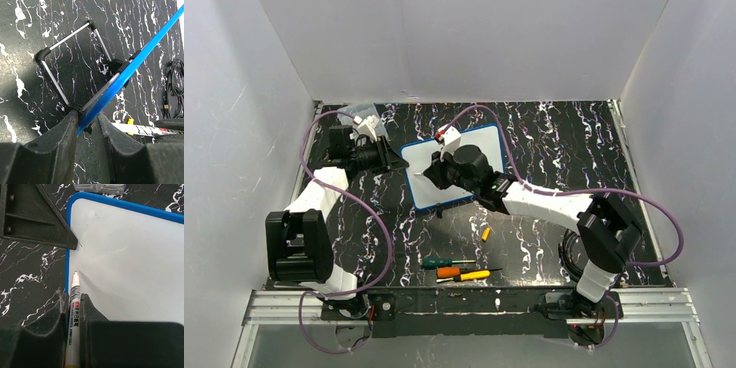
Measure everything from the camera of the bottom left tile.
nearer the camera? point 169,238 or point 101,288
Answer in a sentence.
Between point 169,238 and point 101,288, the one closer to the camera is point 169,238.
depth of the white marker at 74,311
Round it. Answer in a sentence.
The distance between the camera and the white marker at 74,311 comes out to 0.11 meters.
Measure the straight-line distance from the white marker at 74,311 to point 51,240. Round it. Answer in a sentence.
From the white marker at 74,311 to point 51,240 it is 0.10 meters.
How much distance separates the camera from point 165,350? Round it. Answer in a sentence.
Point 165,350 sits 0.03 meters from the camera.
For point 51,240 and point 67,299, which is farther from the camera? Answer in a sentence.
Between point 51,240 and point 67,299, the object deeper in the scene is point 51,240.
